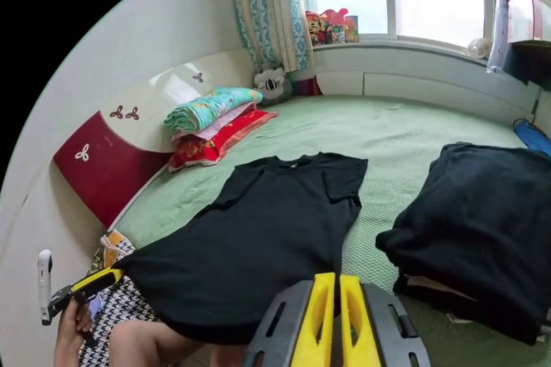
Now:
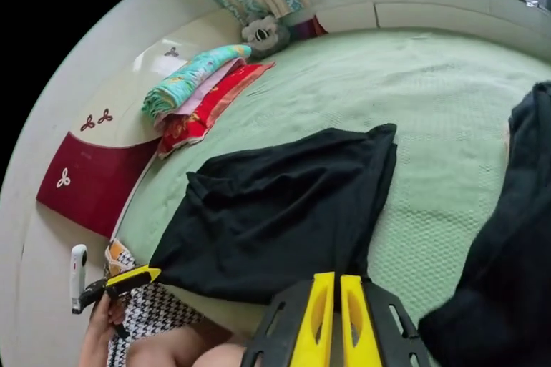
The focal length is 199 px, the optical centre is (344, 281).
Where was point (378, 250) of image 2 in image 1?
[353, 237]
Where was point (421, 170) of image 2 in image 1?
[379, 199]
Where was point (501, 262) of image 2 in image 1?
[406, 214]
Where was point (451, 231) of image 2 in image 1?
hidden
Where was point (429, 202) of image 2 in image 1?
[382, 215]
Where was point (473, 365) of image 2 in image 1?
[399, 247]
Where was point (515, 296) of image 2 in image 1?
[412, 222]
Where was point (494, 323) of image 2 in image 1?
[405, 232]
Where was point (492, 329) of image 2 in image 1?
[405, 234]
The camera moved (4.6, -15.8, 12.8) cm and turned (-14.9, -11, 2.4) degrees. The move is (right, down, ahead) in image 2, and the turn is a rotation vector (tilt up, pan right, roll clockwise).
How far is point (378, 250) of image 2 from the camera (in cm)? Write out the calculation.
Same point in image 1: (353, 237)
Lens distortion: small
With the camera's turn undone = (353, 237) rotated by (14.9, 11, -2.4) degrees = (392, 174)
Shift in y = 174 - 250 = -76 px
Pixels from centre = 174 - 281 = -107 px
Depth = (focal length * move down - pixels from centre * move ahead) / shift = (199 * (-15.8) - (-107) * 12.8) / (-76) = (-3144.2 - (-1369.6)) / (-76) = -1774.6 / (-76) = 23.3 cm
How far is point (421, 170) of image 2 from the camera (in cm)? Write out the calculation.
Same point in image 1: (379, 199)
Lens distortion: too large to triangulate
Depth ~ 23.5 cm
